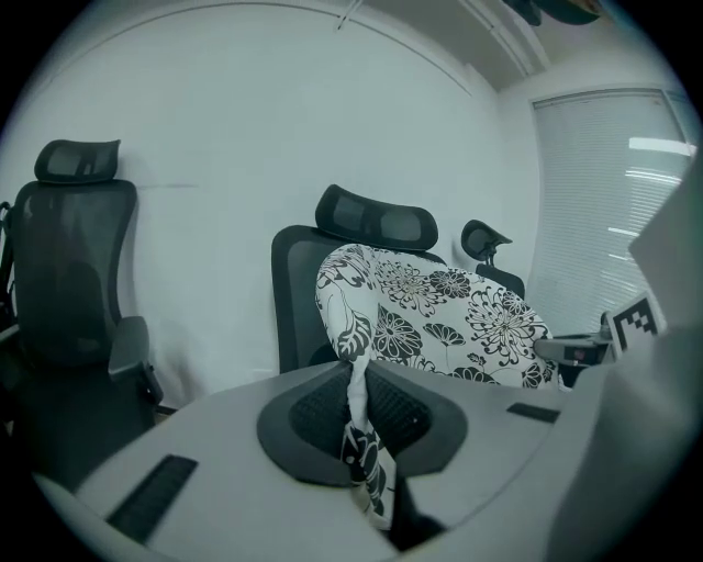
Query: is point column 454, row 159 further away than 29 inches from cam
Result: no
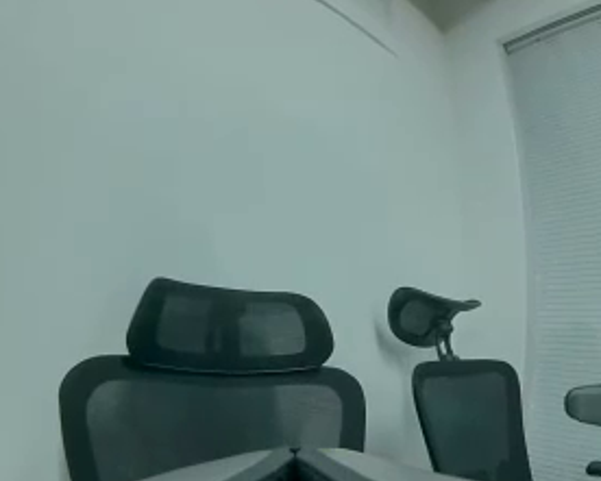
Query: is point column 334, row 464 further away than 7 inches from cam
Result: no
